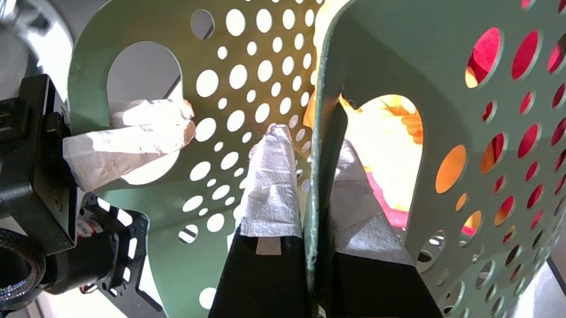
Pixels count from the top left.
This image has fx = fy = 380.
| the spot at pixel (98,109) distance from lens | 8.6 in |
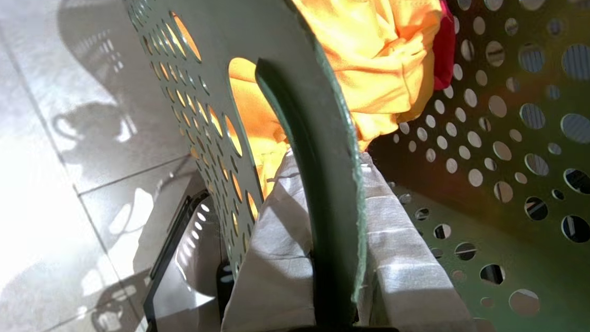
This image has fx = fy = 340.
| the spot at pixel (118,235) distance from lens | 25.0 in |
